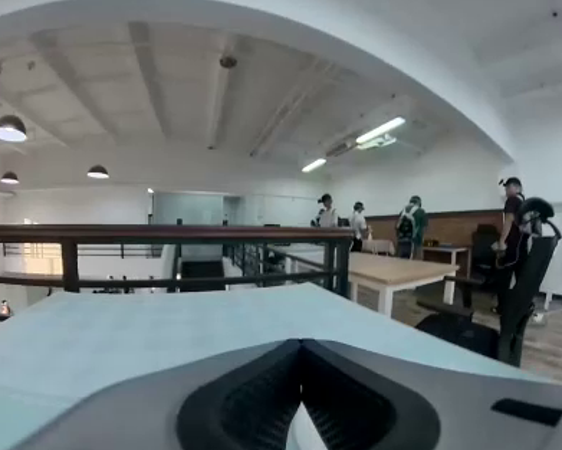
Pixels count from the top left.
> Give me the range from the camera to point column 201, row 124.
5.13 m
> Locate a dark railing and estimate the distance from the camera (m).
column 97, row 237, 0.71 m
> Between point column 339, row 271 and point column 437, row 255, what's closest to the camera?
point column 339, row 271
